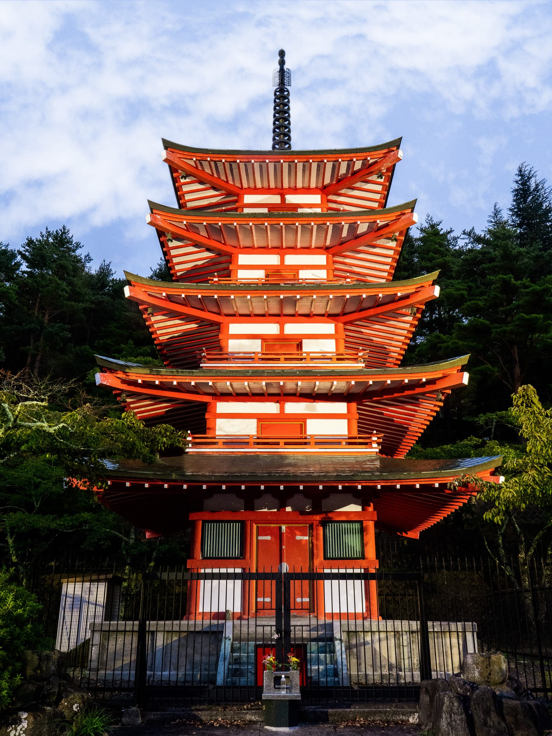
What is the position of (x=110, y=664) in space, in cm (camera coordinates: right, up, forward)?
(-408, -733, 1427)

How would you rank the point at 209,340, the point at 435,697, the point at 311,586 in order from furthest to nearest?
1. the point at 209,340
2. the point at 311,586
3. the point at 435,697

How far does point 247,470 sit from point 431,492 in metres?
5.32

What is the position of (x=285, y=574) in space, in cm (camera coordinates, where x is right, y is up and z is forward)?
(20, -413, 1156)

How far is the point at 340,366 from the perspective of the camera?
19.0 meters

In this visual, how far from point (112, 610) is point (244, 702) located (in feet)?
59.2

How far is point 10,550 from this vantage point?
21719 millimetres

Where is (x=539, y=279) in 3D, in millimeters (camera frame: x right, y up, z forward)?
(19124, 6462, 41969)

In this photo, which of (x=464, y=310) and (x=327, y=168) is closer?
(x=327, y=168)

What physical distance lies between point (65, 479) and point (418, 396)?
11.3 metres

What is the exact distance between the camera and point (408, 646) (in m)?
14.2

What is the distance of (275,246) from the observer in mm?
21609

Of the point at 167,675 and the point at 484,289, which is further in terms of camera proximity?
the point at 484,289

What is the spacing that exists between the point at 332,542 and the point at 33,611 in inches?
373

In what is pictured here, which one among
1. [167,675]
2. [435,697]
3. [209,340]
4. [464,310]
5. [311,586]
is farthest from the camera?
[464,310]

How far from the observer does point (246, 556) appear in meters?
16.9

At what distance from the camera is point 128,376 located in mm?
17719

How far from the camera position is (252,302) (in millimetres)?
19672

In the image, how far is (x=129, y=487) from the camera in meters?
15.9

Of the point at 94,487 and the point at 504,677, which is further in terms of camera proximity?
the point at 94,487

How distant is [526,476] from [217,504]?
8715 millimetres

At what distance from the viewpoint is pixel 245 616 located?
52.4 ft

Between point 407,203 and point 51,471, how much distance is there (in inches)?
724
